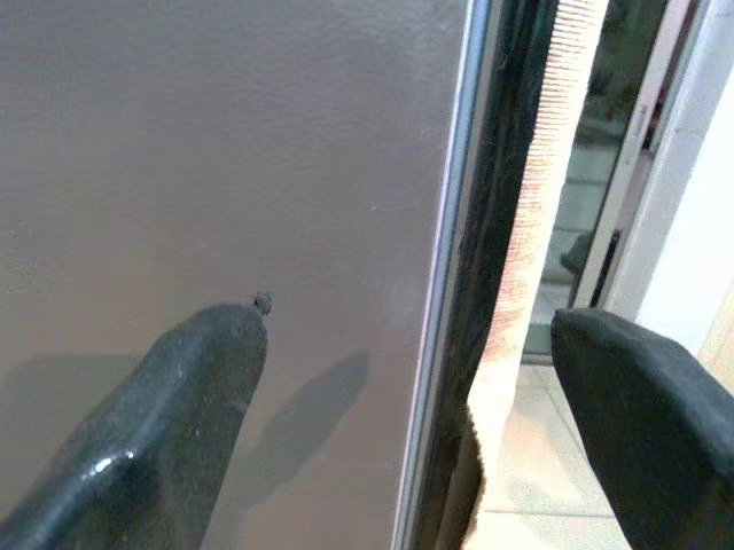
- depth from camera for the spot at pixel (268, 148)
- 12.7 centimeters
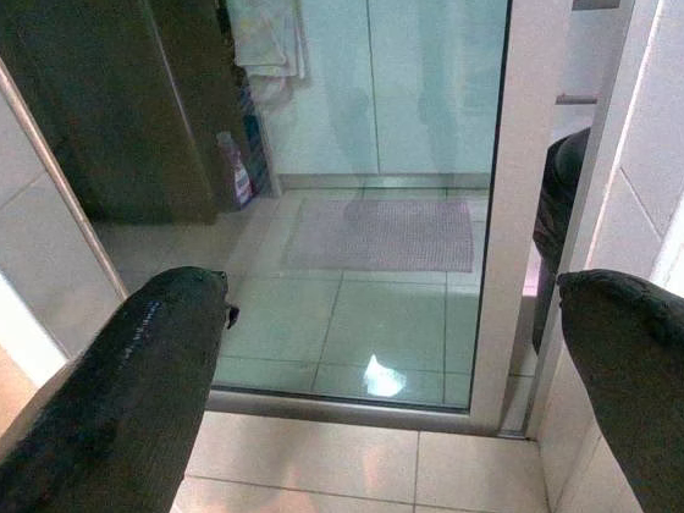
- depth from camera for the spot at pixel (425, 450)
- 82.0 centimeters
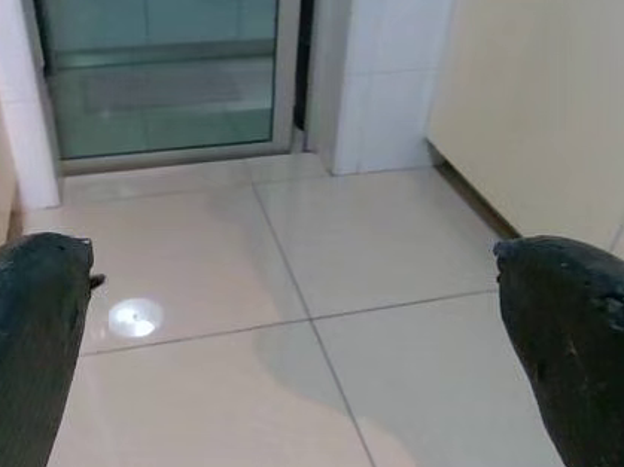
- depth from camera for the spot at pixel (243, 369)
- 99.5 centimeters
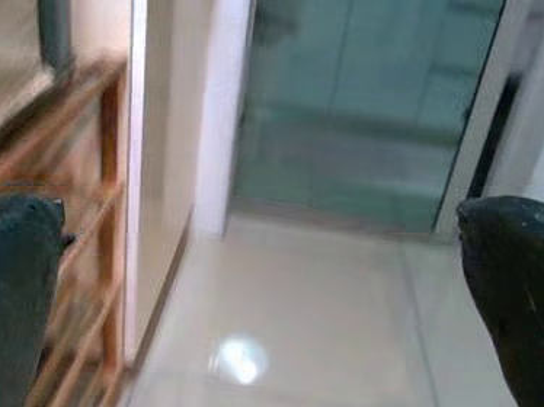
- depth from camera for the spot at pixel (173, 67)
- 89.8 centimeters
